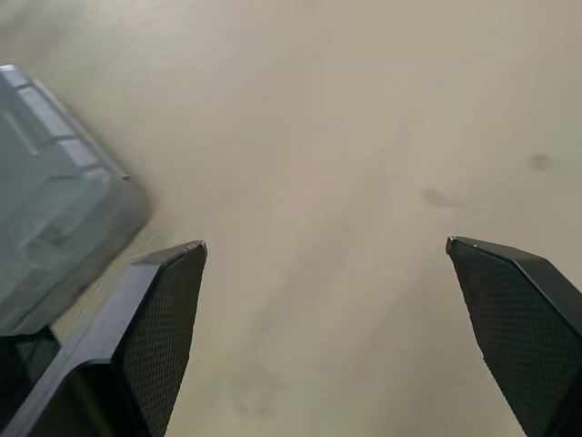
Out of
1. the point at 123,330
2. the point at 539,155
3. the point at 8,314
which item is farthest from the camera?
the point at 8,314

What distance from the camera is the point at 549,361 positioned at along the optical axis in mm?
62

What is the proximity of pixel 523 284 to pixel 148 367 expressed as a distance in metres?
0.072

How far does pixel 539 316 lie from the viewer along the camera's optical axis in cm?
6.4

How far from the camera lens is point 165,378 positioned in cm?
6.9

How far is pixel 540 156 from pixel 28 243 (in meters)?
0.281

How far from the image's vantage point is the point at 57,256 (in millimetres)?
207

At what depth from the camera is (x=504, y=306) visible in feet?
0.248

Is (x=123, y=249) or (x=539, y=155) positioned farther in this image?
(x=123, y=249)

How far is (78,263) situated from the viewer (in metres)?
0.211

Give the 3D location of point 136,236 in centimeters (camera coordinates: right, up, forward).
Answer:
(-9.7, -1.1, 22.1)

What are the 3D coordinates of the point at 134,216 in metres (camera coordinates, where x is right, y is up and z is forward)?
(-0.098, 0.001, 0.220)

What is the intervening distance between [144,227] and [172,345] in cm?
16.6

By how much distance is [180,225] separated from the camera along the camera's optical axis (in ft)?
0.715

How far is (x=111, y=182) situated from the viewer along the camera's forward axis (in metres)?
0.206

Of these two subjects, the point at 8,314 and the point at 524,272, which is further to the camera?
the point at 8,314

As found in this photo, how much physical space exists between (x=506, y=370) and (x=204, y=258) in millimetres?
79

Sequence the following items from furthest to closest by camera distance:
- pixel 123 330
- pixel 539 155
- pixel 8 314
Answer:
1. pixel 8 314
2. pixel 539 155
3. pixel 123 330

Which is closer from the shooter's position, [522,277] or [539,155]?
[522,277]

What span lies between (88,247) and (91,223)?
0.59 inches

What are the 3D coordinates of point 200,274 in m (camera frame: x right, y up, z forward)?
(-0.025, -0.015, 0.097)

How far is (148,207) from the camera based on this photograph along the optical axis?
0.749 feet

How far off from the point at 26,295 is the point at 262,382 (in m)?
0.148
